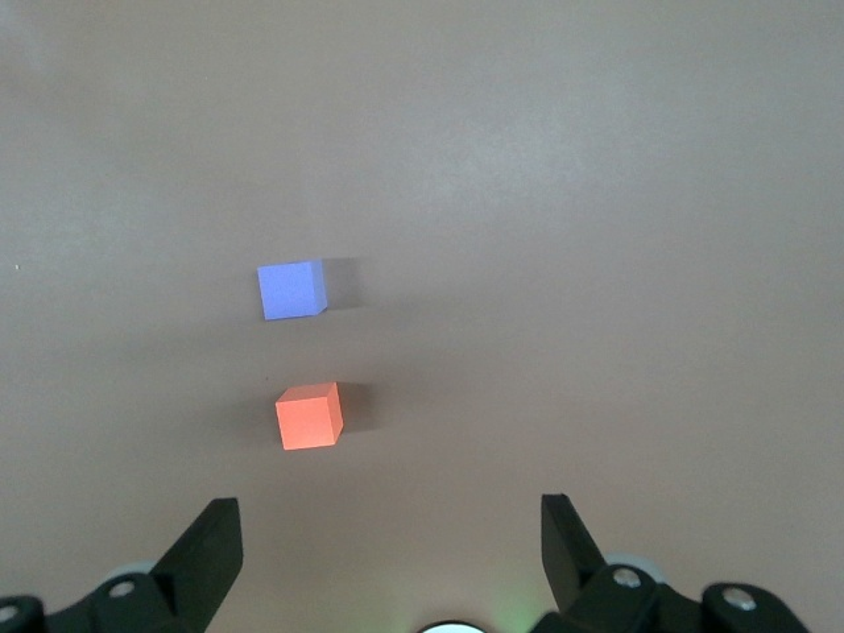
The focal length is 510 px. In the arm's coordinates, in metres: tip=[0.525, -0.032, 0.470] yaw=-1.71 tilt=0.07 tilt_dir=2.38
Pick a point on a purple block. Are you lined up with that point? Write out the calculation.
Purple block: pixel (292, 289)
Spot straight below the gripper: (428, 301)
Offset right in the image ≈ -0.149 m
Offset up in the image ≈ 0.024 m
Image right, in the arm's axes = (cos(yaw), sin(yaw)) = (cos(-1.71), sin(-1.71)) = (-0.139, -0.990)
Image up, in the arm's axes = (-sin(yaw), cos(yaw)) = (0.990, -0.139)
Move = offset right × image right + offset up × image up = -0.149 × (-0.139, -0.990) + 0.024 × (0.990, -0.139) = (0.044, 0.144) m
New position = tip + move = (0.525, -0.032) + (0.044, 0.144) = (0.569, 0.112) m
Length of the move = √(0.044² + 0.144²) = 0.151 m
Lined up (within 0.02 m)? 0.151 ≥ 0.02, so no
